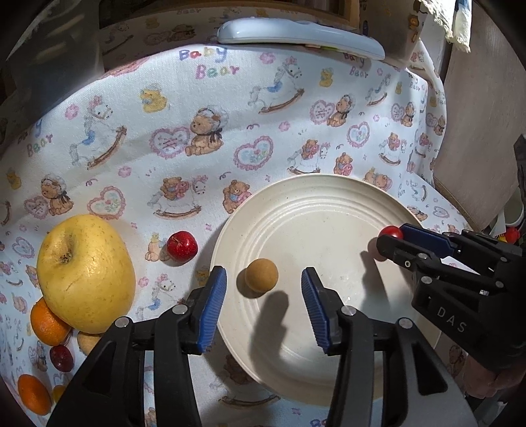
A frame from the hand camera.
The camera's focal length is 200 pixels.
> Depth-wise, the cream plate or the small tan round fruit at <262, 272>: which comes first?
The small tan round fruit is the nearer one.
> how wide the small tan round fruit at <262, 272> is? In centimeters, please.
Maybe 2.2 centimeters.
